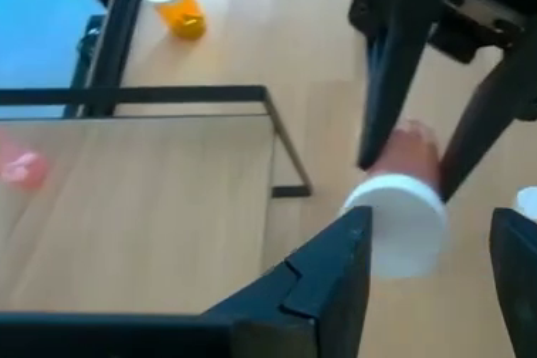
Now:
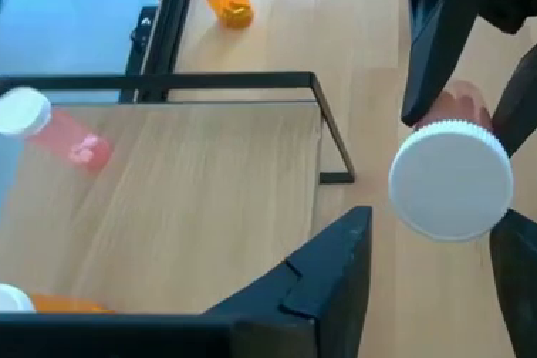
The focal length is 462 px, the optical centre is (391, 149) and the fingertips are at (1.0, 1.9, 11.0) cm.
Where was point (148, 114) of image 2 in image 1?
[90, 130]
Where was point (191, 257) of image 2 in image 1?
[137, 276]
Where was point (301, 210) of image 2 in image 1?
[253, 226]
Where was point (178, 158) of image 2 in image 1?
[123, 175]
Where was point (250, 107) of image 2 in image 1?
[201, 121]
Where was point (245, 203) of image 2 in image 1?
[194, 220]
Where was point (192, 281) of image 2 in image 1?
[143, 297]
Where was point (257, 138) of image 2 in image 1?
[208, 153]
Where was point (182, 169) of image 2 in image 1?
[127, 187]
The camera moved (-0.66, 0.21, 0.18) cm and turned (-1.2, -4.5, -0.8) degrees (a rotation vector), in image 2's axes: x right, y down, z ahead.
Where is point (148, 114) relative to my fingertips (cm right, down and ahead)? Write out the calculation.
Same point in image 1: (90, 130)
Lens distortion: small
With the camera's turn undone = (90, 130) rotated by (1.2, 4.5, 0.8) degrees = (139, 118)
Disparity in x = 139 - 148 = -9 px, too small to triangulate
Depth: about 30.5 cm
Right of the camera: about -16.2 cm
Down from the camera: about -2.3 cm
Offset = (right, down, depth) - fingertips = (-16.2, -2.3, 30.5) - (1.0, 1.9, 11.0) = (-17.2, -4.2, 19.5) cm
Is that point where the fingertips would close? no
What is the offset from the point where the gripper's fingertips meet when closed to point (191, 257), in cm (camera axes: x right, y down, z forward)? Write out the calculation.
Same point in image 1: (137, 276)
Lens distortion: small
With the camera's turn undone = (137, 276) rotated by (1.2, 4.5, 0.8) degrees = (182, 258)
Disparity in x = 182 - 191 = -9 px, too small to triangulate
Depth: about 27.2 cm
Right of the camera = (x - centre x) * depth / focal length = (191 - 391) * 27.2 / 462 = -11.8 cm
Down from the camera = (y - centre y) * depth / focal length = (257 - 149) * 27.2 / 462 = 6.4 cm
Offset = (right, down, depth) - fingertips = (-11.8, 6.4, 27.2) - (1.0, 1.9, 11.0) = (-12.8, 4.5, 16.2) cm
Is that point where the fingertips would close? no
